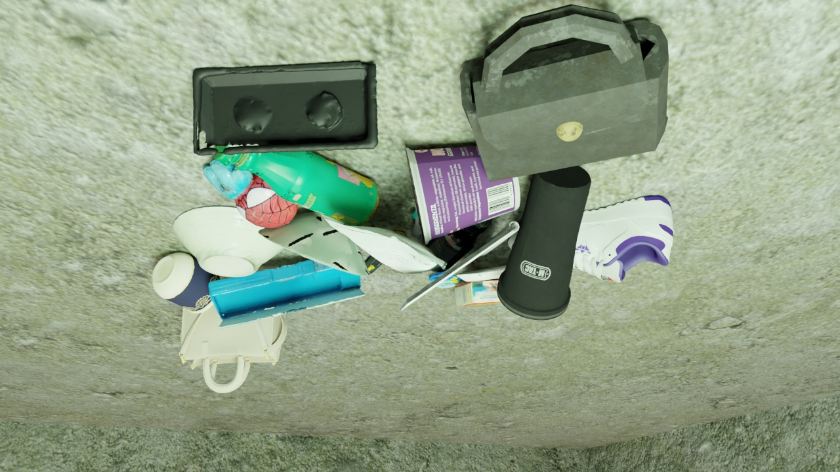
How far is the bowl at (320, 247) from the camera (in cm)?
87.1
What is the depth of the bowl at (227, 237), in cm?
93.4
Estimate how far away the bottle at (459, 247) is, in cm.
92.0
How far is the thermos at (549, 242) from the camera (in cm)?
82.3
